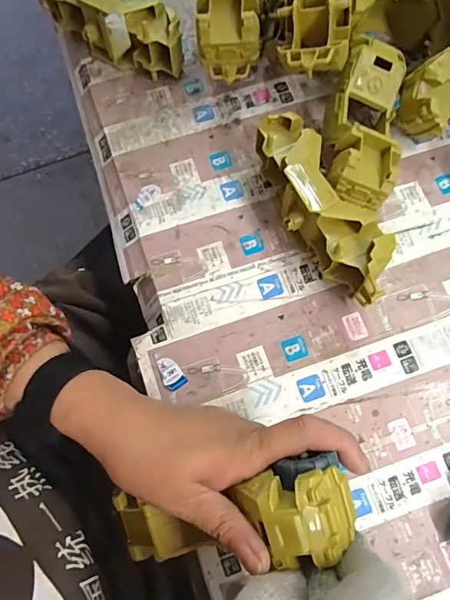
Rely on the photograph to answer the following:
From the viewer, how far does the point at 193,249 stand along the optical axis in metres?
0.400

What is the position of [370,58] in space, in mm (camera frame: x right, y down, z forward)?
(128, -204, 397)

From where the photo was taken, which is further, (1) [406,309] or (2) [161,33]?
(2) [161,33]

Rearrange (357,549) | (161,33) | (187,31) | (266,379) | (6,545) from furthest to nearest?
(187,31), (161,33), (266,379), (6,545), (357,549)

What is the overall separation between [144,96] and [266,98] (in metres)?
0.125

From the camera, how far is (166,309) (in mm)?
379

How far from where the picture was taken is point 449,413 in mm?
332

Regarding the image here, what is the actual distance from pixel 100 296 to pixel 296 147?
10.07 inches

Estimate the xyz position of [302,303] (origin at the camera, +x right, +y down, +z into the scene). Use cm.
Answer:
(6.9, 0.7, 37.3)

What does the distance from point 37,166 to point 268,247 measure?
1226mm

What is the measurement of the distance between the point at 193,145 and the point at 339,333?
23.6cm

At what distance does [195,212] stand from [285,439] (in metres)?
0.244

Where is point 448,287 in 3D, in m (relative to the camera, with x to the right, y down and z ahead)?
(0.195, -0.007, 0.370)

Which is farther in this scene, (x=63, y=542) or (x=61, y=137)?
(x=61, y=137)

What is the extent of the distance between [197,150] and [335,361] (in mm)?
247

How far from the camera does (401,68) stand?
0.403 meters

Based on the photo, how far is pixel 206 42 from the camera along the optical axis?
40.7 centimetres

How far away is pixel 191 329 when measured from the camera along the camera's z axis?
0.370 meters

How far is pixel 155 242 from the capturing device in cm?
40.7

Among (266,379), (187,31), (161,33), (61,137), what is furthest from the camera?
(61,137)

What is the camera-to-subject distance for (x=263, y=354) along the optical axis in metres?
0.358

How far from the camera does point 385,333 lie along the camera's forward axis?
0.359 meters

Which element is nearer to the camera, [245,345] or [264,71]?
[245,345]
